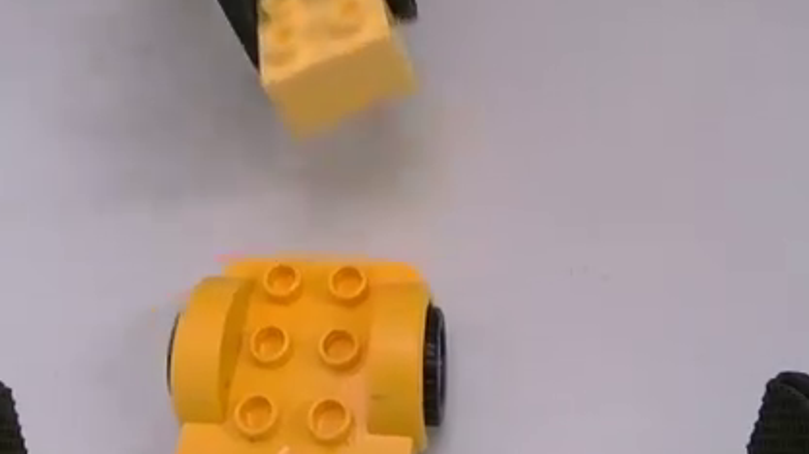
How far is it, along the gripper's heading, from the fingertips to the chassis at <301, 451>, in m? 0.043 m
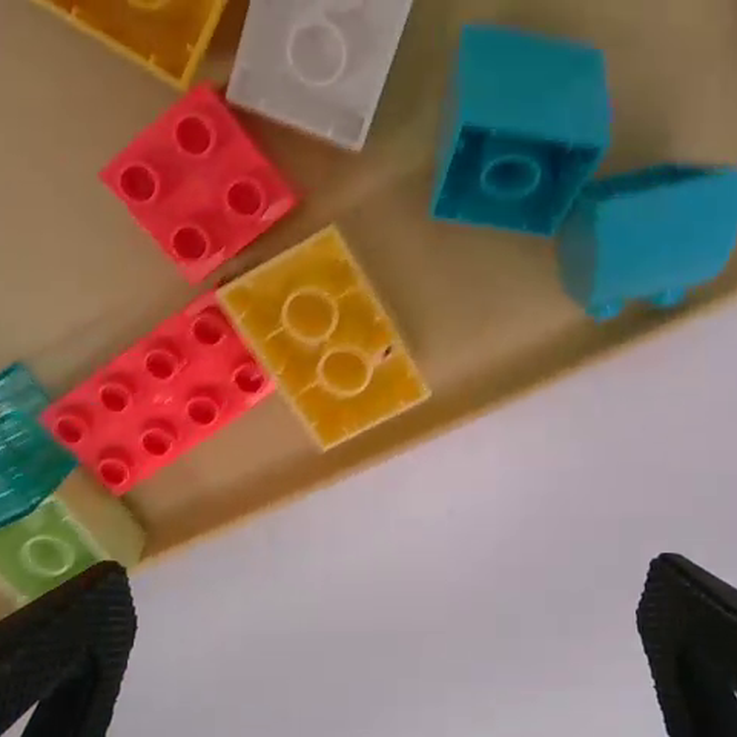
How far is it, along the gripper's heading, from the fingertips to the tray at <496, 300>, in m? 0.087 m
